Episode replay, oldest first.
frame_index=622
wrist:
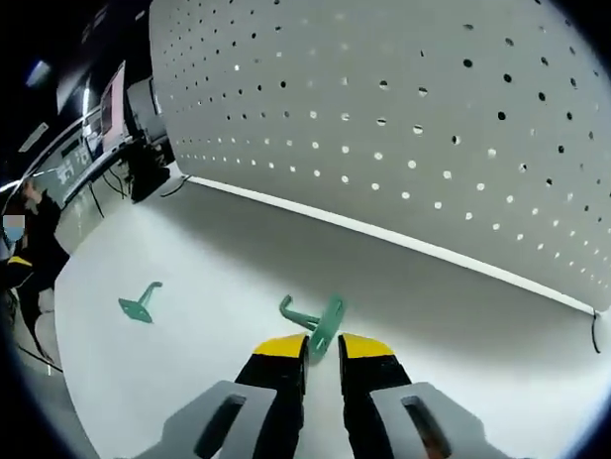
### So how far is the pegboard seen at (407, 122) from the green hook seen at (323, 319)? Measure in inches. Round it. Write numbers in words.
Five inches.

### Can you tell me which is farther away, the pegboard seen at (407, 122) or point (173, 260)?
Point (173, 260).

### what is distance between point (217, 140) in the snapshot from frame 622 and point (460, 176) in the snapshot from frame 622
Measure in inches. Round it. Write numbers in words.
Ten inches.

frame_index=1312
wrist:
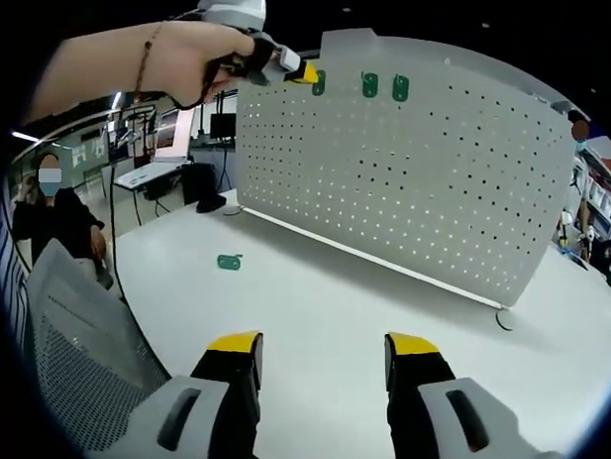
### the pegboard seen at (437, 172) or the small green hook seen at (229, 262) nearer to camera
The pegboard.

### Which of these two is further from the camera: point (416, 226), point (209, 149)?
Point (209, 149).

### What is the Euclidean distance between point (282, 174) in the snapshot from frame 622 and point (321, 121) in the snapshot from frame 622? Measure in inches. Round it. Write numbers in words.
Three inches.

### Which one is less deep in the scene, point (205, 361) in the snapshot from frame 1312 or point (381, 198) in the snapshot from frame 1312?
Point (205, 361) in the snapshot from frame 1312.

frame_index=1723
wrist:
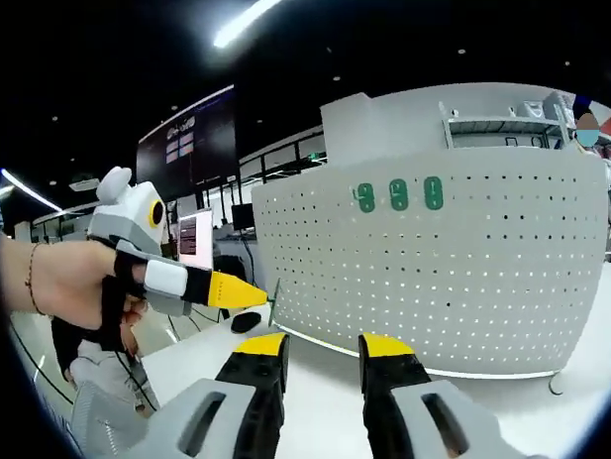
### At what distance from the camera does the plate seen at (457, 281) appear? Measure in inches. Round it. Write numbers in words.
Nine inches.

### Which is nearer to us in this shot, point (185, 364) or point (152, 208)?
Point (152, 208).

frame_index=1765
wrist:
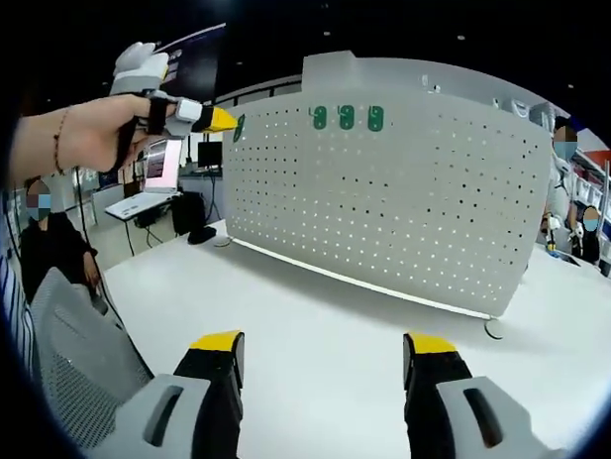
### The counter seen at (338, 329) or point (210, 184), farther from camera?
Point (210, 184).

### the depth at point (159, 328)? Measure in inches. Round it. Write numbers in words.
Ten inches.

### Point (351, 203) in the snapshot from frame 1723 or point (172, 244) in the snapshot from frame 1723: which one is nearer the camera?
Point (351, 203) in the snapshot from frame 1723.

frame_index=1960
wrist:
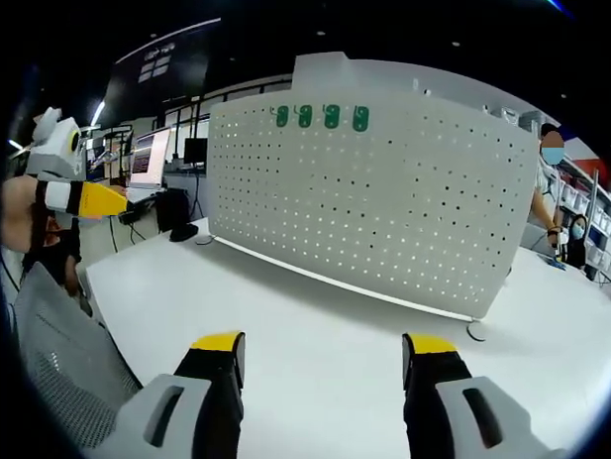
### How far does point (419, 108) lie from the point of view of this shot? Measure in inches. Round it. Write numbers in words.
Ten inches.

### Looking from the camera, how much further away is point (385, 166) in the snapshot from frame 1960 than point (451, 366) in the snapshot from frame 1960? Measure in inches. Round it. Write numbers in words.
Ten inches.

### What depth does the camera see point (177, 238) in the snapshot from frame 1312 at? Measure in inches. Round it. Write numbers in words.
Seventeen inches.

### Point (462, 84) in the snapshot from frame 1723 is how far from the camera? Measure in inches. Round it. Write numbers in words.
Sixty-four inches.

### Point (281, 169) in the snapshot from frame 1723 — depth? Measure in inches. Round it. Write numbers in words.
One hundred seventy-seven inches.

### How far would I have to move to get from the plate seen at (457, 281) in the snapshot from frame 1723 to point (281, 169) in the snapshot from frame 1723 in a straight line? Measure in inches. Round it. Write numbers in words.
One hundred seventy-nine inches.

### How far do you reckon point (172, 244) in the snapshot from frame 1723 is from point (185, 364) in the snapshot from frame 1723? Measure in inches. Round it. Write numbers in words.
One hundred eighty-six inches.

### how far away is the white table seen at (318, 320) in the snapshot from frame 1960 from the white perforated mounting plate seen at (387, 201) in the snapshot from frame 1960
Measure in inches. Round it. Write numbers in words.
Nine inches.

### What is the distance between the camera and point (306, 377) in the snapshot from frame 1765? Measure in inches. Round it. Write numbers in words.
Eight inches.

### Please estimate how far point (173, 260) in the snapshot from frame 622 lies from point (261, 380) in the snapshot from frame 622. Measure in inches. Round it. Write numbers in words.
Seven inches.

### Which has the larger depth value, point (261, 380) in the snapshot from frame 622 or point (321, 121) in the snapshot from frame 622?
Point (321, 121) in the snapshot from frame 622.

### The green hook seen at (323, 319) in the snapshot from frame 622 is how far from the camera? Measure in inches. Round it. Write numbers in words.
Five inches.

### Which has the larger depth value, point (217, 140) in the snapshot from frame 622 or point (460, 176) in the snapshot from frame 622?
Point (217, 140) in the snapshot from frame 622.

